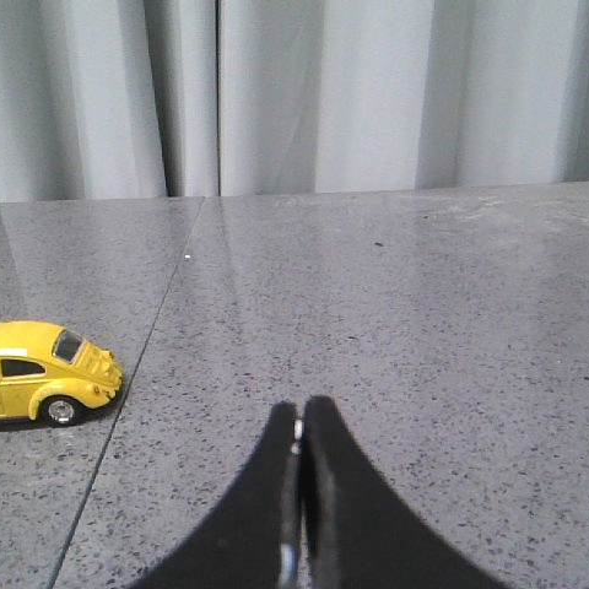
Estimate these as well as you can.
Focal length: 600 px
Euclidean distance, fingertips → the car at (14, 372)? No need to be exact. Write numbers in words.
Twenty-one centimetres

